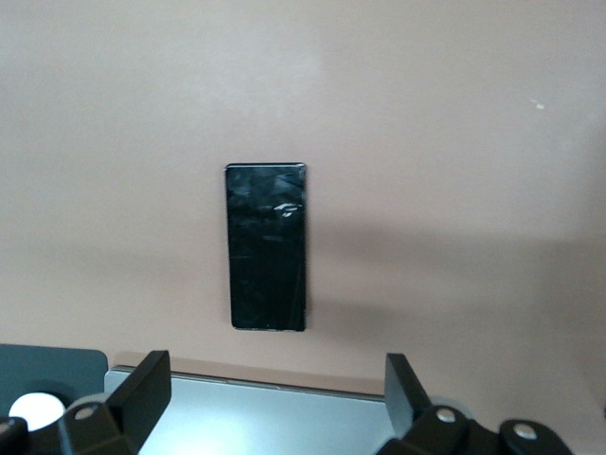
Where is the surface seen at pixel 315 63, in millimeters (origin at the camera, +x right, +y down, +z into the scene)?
(9, -140, 311)

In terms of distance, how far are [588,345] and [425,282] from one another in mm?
170

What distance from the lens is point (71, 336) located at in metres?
0.37

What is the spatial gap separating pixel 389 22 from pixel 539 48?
0.13 meters

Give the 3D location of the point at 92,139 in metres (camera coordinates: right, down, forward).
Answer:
(-0.195, -0.082, 0.333)

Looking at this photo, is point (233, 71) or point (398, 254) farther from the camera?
point (398, 254)

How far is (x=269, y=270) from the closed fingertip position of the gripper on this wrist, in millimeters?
183

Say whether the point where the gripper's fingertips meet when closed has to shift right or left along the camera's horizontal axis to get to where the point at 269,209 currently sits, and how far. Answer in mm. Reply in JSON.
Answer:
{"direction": "left", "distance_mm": 22}

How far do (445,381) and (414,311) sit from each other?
82 millimetres

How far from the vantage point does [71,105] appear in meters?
0.33

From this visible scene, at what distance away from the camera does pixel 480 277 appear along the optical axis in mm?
340

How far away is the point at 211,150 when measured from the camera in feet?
1.08

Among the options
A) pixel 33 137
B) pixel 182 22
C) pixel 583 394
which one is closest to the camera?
pixel 182 22

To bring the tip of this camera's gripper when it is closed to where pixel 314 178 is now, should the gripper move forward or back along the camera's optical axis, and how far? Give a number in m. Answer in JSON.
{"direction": "forward", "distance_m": 0.166}

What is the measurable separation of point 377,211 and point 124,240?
0.790 feet

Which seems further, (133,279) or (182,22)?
(133,279)

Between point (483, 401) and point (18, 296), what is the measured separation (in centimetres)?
48.0

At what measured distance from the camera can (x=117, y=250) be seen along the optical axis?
352mm

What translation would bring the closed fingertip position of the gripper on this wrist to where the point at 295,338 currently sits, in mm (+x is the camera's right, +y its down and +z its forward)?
(1, 48, 197)

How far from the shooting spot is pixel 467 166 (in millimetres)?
321

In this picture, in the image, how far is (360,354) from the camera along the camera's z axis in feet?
1.18

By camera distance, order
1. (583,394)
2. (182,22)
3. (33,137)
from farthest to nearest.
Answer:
(583,394)
(33,137)
(182,22)

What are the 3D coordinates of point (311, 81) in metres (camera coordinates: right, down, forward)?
(0.005, -0.126, 0.314)

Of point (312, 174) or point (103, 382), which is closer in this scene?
point (312, 174)

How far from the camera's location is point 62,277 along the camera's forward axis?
0.36 m

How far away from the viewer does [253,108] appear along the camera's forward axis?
12.63 inches
